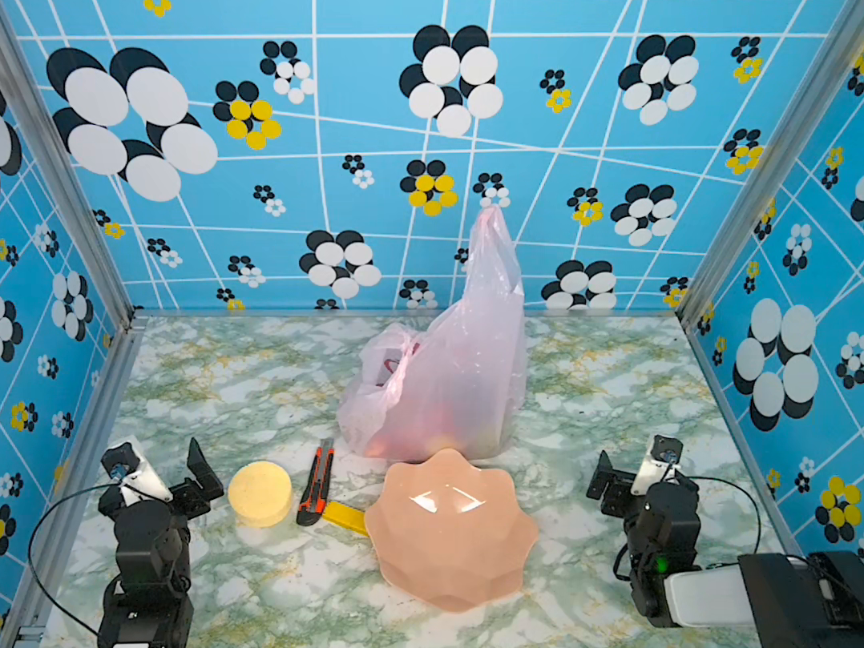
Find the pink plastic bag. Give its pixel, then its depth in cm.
(449, 384), 90.1 cm
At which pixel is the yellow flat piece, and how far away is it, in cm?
(341, 515), 93.8 cm
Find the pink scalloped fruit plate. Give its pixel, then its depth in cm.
(447, 531), 92.7 cm
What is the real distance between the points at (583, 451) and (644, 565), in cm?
32.1
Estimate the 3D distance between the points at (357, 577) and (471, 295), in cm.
45.4
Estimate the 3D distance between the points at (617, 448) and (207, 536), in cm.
70.5
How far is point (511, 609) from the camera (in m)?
0.854
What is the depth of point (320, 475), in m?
0.988
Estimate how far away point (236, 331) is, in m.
1.210
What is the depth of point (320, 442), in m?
1.035
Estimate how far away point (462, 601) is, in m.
0.814
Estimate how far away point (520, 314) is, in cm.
86.5
